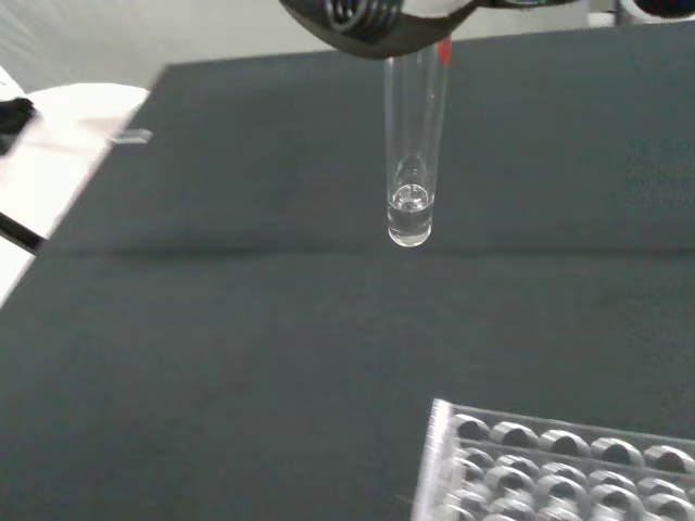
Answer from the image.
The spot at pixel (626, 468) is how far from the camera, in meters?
Approx. 0.349 m.
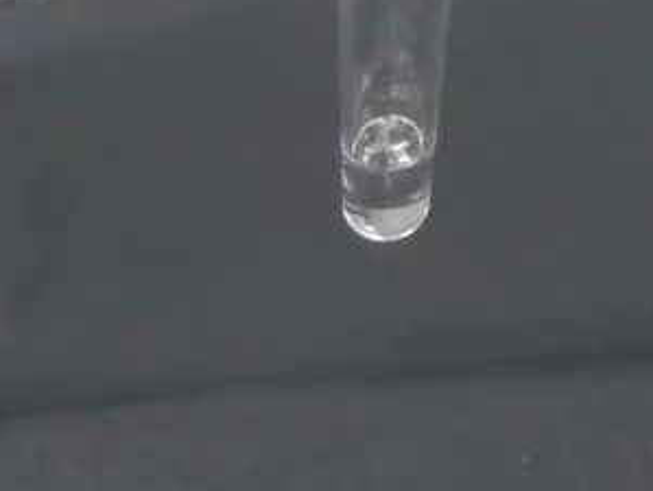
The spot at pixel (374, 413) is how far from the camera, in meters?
Approx. 0.511 m.
